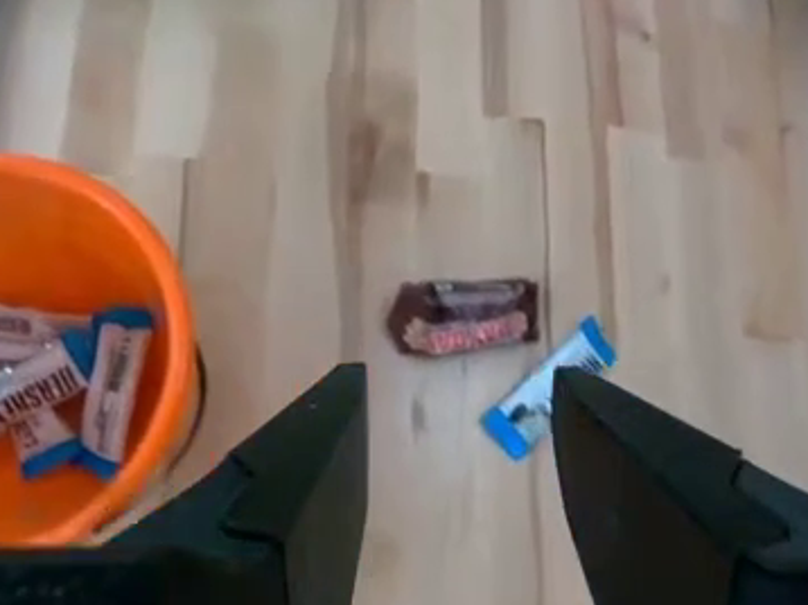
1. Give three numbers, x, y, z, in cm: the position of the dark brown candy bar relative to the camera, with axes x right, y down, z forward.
3.3, 2.9, 43.3
